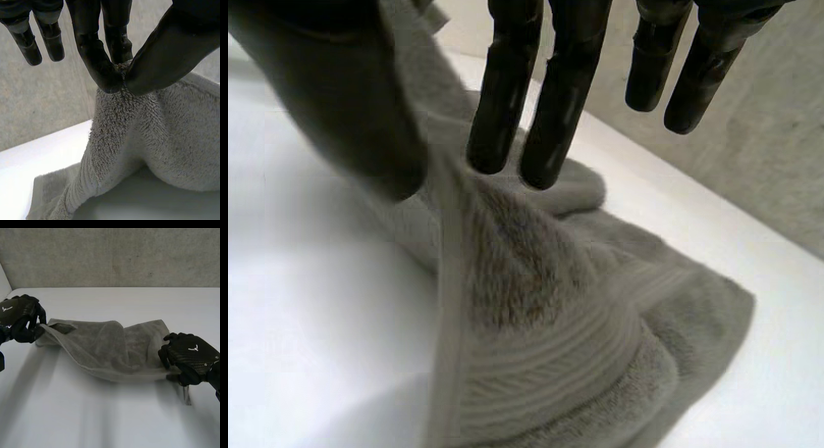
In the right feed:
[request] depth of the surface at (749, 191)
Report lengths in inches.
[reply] 26.7 inches
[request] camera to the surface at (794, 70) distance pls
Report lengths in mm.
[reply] 611 millimeters
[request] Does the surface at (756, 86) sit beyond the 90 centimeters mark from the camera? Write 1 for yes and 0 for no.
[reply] 0
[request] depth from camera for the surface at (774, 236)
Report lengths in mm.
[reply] 644 millimeters
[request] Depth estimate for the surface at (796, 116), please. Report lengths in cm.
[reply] 61.7 centimeters
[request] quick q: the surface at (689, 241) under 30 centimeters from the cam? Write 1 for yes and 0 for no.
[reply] 0
